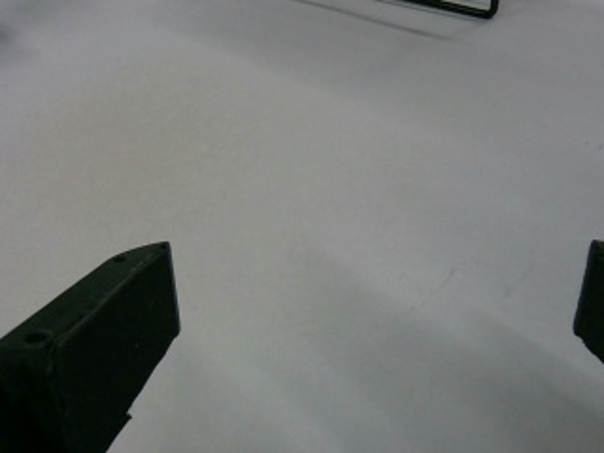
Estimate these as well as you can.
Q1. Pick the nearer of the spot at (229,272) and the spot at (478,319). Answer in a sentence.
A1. The nearer to the camera, of the spot at (229,272) and the spot at (478,319), is the spot at (478,319).

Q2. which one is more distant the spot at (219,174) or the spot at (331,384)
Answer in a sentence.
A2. Ranking the spot at (219,174) and the spot at (331,384) by depth, the farther comes out as the spot at (219,174).

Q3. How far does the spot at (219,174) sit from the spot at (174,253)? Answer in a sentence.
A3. Measured point to point, the spot at (174,253) and the spot at (219,174) are 4.5 cm apart.

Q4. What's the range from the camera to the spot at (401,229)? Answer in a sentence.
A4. The spot at (401,229) lies at roughly 15.4 cm from the camera.

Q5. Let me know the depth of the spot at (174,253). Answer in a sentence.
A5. The distance between the lens and the spot at (174,253) is 17.7 cm.

